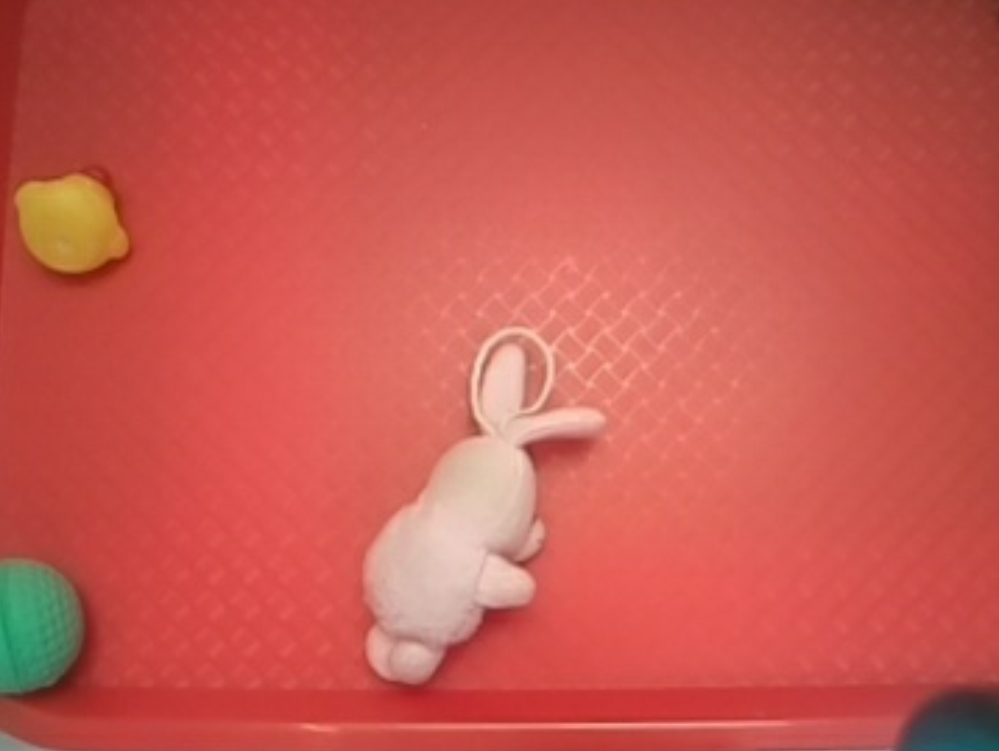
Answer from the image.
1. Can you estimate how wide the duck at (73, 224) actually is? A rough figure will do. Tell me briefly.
Looks like 3 centimetres.
